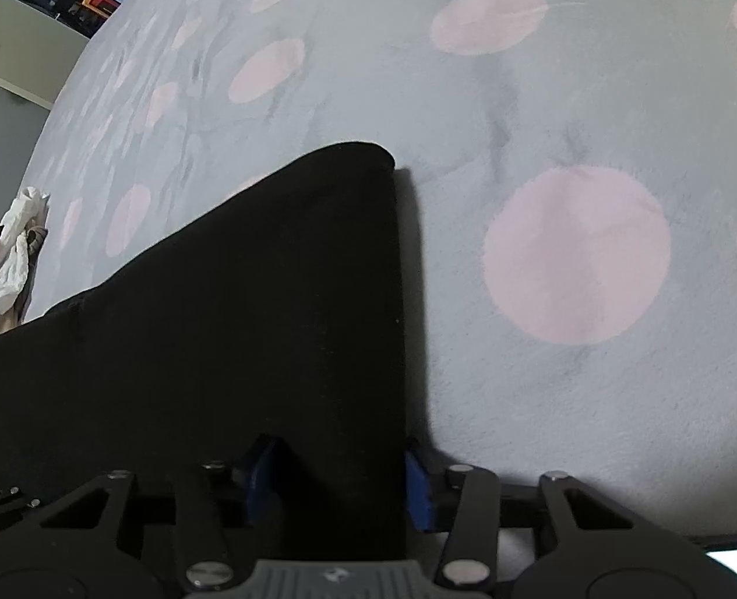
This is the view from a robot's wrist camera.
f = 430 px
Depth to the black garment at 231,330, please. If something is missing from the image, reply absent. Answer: 16.1 cm
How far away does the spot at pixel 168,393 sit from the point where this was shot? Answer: 17.4 cm
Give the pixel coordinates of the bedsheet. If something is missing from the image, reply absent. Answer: 580,126
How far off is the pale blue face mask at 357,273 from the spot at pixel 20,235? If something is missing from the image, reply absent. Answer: absent
